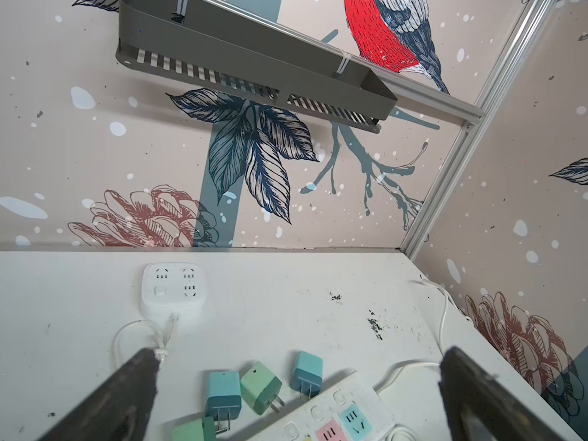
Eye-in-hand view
Own-frame vertical TCP shift toward the white power strip located at <334, 428> = Down.
the teal plug located at <260, 381> in-plane gripper correction = 5 centimeters left; 29 centimeters down.
forward distance from the jaw tips along the approach axis to the white power strip located at <334, 428> = 14 centimeters.
the blue socket block located at <223, 407> side relative to gripper (left/right) = Left.
fingertip-to-white power strip located at <334, 428> lateral offset = 5 centimeters right.
